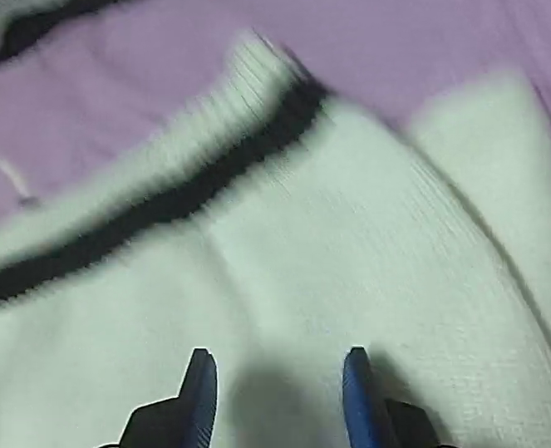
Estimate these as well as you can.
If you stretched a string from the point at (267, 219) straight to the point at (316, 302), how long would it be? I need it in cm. Roughly 3.8 centimetres.
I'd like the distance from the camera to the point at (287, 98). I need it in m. The camera is 0.178 metres from the point at (287, 98).
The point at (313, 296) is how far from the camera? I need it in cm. 14.0 centimetres.
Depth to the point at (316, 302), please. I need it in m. Roughly 0.138 metres from the viewpoint.
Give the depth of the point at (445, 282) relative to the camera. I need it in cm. Roughly 12.0 centimetres from the viewpoint.
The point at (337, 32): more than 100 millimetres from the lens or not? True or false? True.
